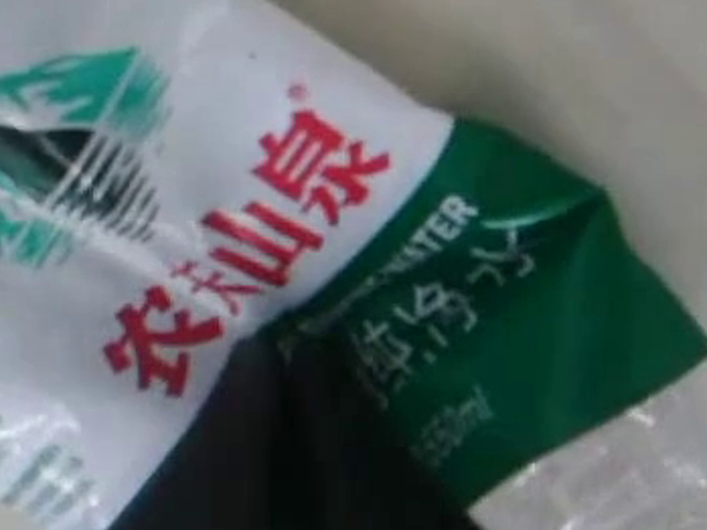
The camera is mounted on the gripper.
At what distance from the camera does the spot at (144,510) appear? The distance from the camera to the spot at (144,510) is 3.2 inches.
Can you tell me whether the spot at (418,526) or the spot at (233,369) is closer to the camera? Of the spot at (418,526) and the spot at (233,369), the camera is closer to the spot at (418,526).
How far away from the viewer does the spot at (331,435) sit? From the look of it, the spot at (331,435) is 3.7 inches from the camera.
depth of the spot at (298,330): The distance from the camera to the spot at (298,330) is 4.5 inches.
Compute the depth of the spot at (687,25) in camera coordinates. In camera coordinates, the spot at (687,25) has a depth of 3.8 inches.
